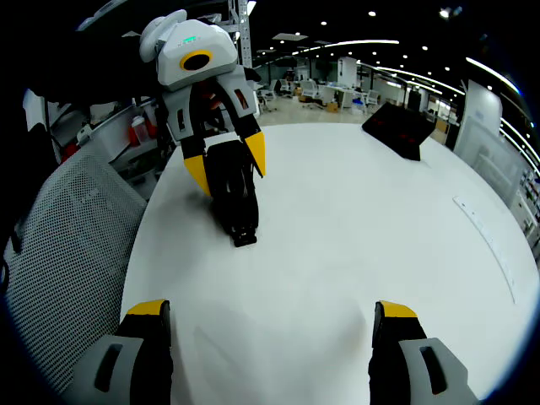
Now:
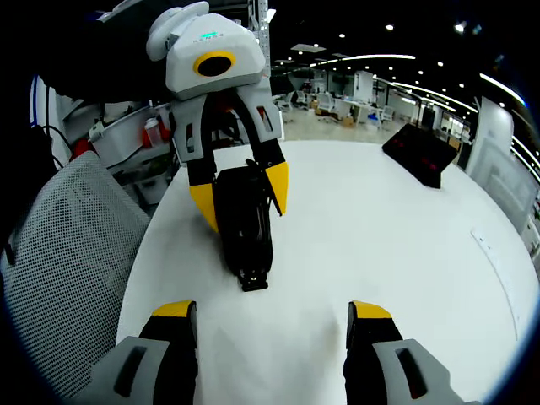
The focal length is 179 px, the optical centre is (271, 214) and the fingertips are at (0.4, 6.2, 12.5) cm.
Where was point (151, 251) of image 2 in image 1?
[150, 227]
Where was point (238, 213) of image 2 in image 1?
[226, 175]
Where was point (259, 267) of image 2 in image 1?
[247, 223]
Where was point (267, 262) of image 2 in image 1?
[254, 218]
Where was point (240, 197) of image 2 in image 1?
[229, 162]
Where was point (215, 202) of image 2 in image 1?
[206, 170]
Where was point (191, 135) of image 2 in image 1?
[181, 118]
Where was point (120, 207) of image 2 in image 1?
[119, 193]
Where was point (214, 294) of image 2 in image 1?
[209, 255]
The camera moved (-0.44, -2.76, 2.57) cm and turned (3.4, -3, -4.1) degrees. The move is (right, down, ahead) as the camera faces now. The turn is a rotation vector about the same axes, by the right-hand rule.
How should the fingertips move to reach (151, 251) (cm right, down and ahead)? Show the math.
Same point in image 1: (150, 227)
Lens distortion: too large to triangulate
Depth by eye ≈ 19.4 cm
Right of the camera ≈ -15.9 cm
Down from the camera ≈ 4.8 cm
Offset = (right, down, depth) - fingertips = (-15.9, 4.8, 19.4) - (0.4, 6.2, 12.5) = (-16.3, -1.4, 6.9) cm
Would the fingertips close on that exact spot? no
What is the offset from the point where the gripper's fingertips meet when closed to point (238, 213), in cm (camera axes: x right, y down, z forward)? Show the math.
Same point in image 1: (226, 175)
Lens distortion: small
With the camera's turn undone = (226, 175) rotated by (-3.4, 3, 4.1) degrees = (239, 184)
Disparity in y = 184 - 213 = -29 px
Pixels from centre = 184 - 214 = -30 px
Depth = (focal length · move down - pixels from centre · move ahead) / disparity = (179 · (-2.76) - (-30) · 2.57) / (-29) = (-494.04 - (-77.1)) / (-29) = -416.94 / (-29) = 14.4 cm
Right of the camera = (x - centre x) · depth / focal length = (238 - 271) · 14.4 / 179 = -2.7 cm
Down from the camera = (y - centre y) · depth / focal length = (213 - 214) · 14.4 / 179 = -0.1 cm
Offset = (right, down, depth) - fingertips = (-2.7, -0.1, 14.4) - (0.4, 6.2, 12.5) = (-3.1, -6.3, 1.9) cm
Would the fingertips close on that exact spot? no
